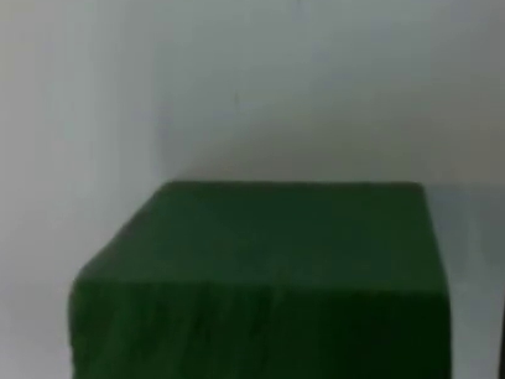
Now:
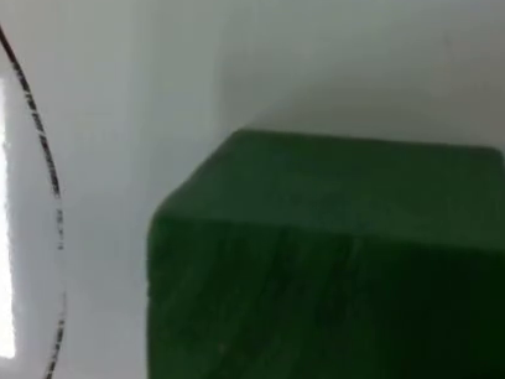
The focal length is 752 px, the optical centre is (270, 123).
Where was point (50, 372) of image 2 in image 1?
out of view
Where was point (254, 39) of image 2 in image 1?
[63, 100]
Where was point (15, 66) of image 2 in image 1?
out of view
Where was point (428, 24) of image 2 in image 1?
[225, 85]
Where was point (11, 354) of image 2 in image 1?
out of view
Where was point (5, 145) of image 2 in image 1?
out of view
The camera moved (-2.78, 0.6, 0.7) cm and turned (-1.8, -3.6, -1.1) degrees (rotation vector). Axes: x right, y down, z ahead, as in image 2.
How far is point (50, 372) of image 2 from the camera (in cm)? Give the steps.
In image 1: out of view, so can't triangulate
Estimated depth ~ 16.9 cm
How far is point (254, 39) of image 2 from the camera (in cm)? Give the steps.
In image 1: (63, 100)
Lens distortion: small
Corrected for the turn = (63, 100) rotated by (1.8, 3.6, 1.1) degrees = (113, 73)
Disparity in x = 113 - 254 = -141 px
Pixels from centre = 113 - 270 = -157 px
Depth = (focal length * move right - pixels from centre * move ahead) / disparity = (752 * (-2.78) - (-157) * 0.7) / (-141) = (-2090.56 - (-109.9)) / (-141) = -1980.66 / (-141) = 14.0 cm
